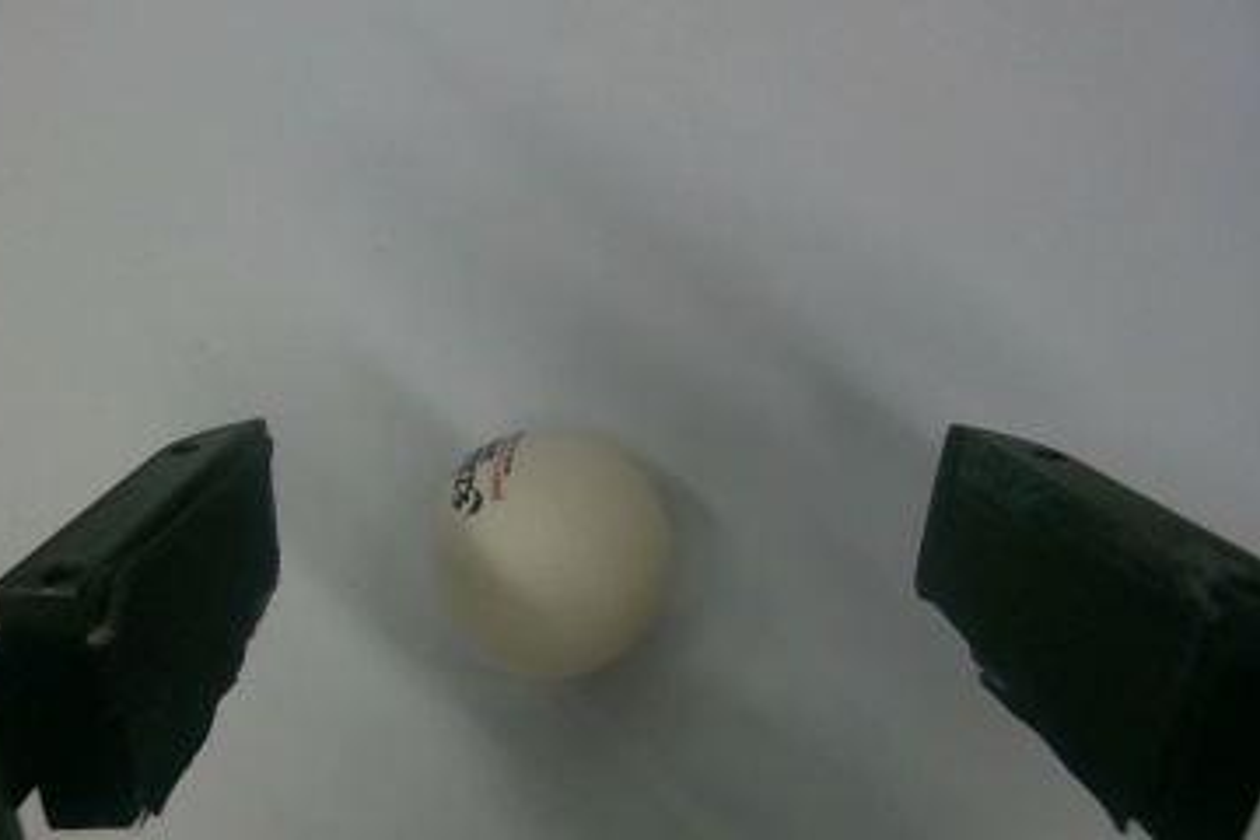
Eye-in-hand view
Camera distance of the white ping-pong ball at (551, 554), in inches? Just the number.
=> 4.3
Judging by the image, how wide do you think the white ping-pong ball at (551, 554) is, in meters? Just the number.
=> 0.035
